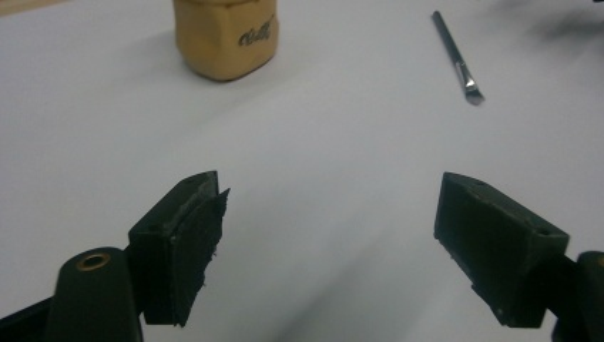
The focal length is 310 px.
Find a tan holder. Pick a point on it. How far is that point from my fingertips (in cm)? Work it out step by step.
Where the fingertips would meet: at (328, 191), depth ≈ 11.4 cm
Tan holder: at (227, 30), depth ≈ 21.3 cm
Forward = object depth - fingertip depth = 21.3 - 11.4 = 9.9 cm
Right of the fingertips ≈ -6.2 cm
Down from the fingertips ≈ -10.5 cm
Straight-line distance = √(forward² + right² + down²) = √(9.9² + (-6.2)² + (-10.5)²) = 15.7 cm
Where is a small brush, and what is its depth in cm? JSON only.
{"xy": [475, 97], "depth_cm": 26.6}
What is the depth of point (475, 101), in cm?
26.2
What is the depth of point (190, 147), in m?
0.208
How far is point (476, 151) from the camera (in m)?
0.226
